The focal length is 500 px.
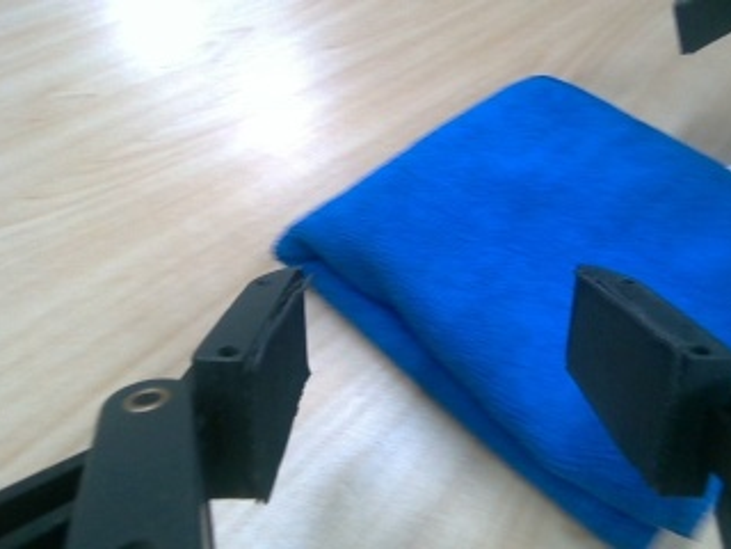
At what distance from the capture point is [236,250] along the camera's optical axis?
0.644 ft

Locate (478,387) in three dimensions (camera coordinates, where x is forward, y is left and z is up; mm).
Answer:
(142, -33, -33)

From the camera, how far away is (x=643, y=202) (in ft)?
0.58

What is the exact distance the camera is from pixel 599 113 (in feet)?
0.66

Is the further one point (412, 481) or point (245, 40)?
point (245, 40)

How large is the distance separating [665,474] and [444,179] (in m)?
0.13

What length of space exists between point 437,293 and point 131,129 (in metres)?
0.18

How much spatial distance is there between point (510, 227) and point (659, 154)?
7.5 centimetres

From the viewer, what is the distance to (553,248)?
16.4 centimetres

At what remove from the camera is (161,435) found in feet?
0.20

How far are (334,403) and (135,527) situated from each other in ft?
0.37

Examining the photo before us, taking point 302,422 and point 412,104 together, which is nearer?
point 302,422

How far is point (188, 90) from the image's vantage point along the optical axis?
261 mm

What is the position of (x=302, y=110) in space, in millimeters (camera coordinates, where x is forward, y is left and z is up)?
(250, 31, 82)

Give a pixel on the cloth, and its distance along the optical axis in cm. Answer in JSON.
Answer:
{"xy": [524, 250], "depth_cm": 16.3}

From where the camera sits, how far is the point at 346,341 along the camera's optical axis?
17.2 centimetres

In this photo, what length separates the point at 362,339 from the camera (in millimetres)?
172

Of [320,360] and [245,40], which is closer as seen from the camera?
[320,360]
